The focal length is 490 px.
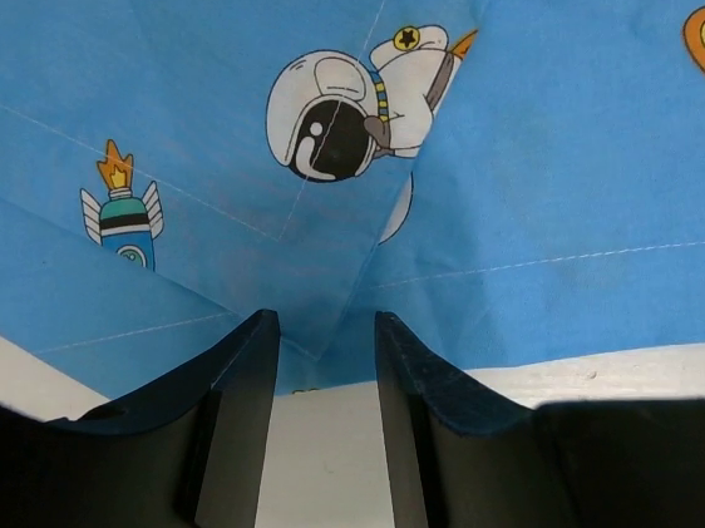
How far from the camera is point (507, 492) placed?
4.3 cm

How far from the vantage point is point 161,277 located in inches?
6.25

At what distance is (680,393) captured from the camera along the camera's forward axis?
0.141 m

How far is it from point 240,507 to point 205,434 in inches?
1.31

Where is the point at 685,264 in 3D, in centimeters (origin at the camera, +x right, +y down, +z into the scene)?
(9.1, 0.0, 13.4)

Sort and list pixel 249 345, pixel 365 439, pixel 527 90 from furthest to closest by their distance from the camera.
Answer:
1. pixel 365 439
2. pixel 527 90
3. pixel 249 345

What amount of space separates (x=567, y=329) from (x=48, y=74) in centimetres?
17.7

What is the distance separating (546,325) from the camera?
14.3 centimetres

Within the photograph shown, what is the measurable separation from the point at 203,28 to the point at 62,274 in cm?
9.4

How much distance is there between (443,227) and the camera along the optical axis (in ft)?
0.466

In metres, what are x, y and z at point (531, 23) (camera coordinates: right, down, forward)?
(0.047, -0.063, 0.129)

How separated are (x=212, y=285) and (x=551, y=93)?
11.3 centimetres

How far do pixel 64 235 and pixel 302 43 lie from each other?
0.100 meters

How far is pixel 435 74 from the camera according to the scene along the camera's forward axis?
13.4 cm

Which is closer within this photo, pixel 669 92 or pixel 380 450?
pixel 669 92

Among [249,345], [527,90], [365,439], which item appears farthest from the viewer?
[365,439]

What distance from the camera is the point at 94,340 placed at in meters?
0.168

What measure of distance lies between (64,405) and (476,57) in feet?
0.598

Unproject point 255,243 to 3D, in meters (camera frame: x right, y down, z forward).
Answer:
(-0.030, -0.006, 0.151)

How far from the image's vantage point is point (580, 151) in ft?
0.435

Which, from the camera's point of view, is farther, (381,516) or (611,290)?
(381,516)

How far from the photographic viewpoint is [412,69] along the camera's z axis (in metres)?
0.135

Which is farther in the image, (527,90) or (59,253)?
(59,253)
